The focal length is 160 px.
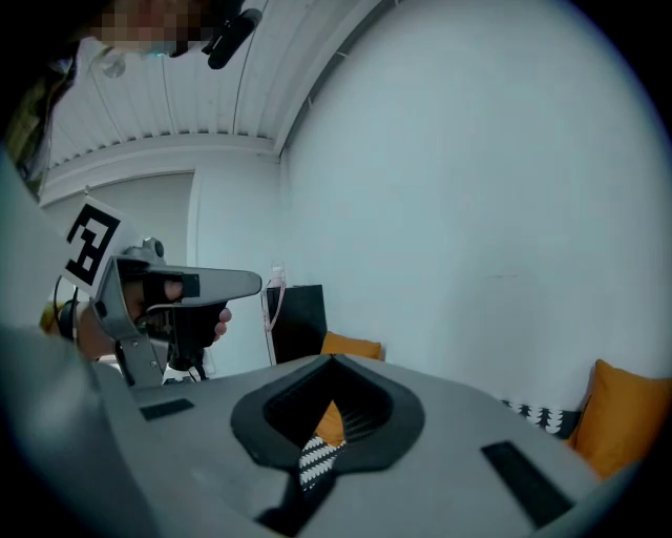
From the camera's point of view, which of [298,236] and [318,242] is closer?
[318,242]

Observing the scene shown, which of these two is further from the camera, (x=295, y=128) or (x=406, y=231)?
(x=295, y=128)

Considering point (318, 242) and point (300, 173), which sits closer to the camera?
point (318, 242)

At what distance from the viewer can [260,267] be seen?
1.509 metres

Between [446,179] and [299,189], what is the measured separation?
125.2 cm

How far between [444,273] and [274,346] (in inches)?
38.03

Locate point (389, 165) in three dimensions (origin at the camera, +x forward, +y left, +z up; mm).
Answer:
(558, -219, 437)

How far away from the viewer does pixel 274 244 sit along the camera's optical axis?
1.607 meters

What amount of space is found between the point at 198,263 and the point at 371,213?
5.076 feet

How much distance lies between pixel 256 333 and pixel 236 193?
1473 mm

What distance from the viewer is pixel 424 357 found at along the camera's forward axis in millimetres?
488

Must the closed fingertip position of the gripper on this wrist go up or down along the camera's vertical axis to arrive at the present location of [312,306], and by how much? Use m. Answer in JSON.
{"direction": "down", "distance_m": 0.179}

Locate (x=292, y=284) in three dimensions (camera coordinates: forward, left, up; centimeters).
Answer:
(156.8, 43.7, -12.2)

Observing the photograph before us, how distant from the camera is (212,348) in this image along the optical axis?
46.15 inches

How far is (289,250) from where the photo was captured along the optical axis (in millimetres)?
1601

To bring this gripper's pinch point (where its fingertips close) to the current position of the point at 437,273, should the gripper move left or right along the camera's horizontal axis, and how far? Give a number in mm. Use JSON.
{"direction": "right", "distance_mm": 329}

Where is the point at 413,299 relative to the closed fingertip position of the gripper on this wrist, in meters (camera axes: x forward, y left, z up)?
(0.424, -0.285, -0.047)

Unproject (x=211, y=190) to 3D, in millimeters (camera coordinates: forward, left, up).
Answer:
(1303, 1303, 857)

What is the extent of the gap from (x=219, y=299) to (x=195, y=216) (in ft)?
5.848

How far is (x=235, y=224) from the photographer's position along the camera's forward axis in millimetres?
1417

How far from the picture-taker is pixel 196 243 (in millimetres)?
1211

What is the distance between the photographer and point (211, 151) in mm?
1289

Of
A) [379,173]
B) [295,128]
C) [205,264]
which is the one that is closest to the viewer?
[379,173]

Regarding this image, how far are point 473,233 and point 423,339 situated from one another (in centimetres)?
38.2

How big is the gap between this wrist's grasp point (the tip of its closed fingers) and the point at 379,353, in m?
0.636

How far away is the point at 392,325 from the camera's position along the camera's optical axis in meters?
0.615

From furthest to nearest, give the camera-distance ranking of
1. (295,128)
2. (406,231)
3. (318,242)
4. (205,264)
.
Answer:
(295,128)
(205,264)
(318,242)
(406,231)
